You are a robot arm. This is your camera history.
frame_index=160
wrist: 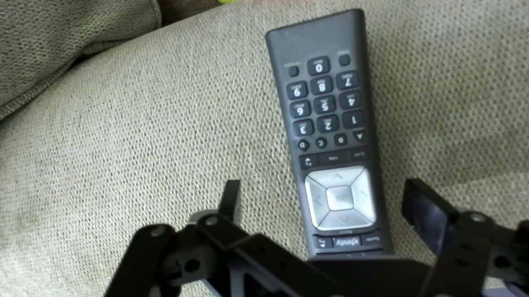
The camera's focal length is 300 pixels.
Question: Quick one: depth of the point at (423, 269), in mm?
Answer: 90 millimetres

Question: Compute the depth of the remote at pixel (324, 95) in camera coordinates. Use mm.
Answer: 153 millimetres

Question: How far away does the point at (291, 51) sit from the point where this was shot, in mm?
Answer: 154 millimetres

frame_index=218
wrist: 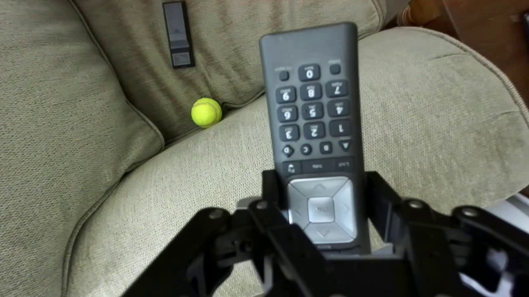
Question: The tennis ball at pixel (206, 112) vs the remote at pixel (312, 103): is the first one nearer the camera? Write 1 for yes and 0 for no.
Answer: 0

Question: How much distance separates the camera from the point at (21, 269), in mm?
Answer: 377 millimetres

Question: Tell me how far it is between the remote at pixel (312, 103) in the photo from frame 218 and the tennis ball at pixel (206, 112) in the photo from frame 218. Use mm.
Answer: 497 millimetres

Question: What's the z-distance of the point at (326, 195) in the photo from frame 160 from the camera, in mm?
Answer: 162 millimetres

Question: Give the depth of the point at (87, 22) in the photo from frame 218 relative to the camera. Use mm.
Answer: 607 millimetres

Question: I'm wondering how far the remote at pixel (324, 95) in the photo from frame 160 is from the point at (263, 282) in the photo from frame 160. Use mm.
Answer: 100 millimetres

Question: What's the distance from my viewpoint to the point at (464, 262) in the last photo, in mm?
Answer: 116 millimetres

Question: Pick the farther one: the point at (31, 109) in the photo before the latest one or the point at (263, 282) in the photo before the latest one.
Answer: The point at (31, 109) in the photo before the latest one

